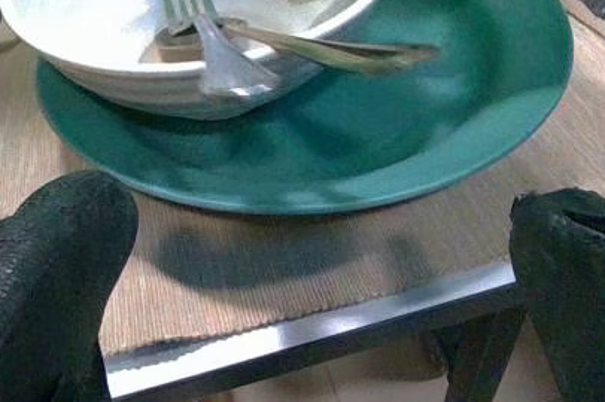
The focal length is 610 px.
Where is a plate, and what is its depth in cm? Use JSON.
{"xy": [350, 142], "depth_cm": 24.7}
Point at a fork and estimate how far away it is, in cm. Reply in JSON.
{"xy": [231, 75], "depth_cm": 19.4}
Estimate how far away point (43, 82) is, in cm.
24.7
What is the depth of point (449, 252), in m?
0.21
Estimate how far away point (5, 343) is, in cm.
6.1
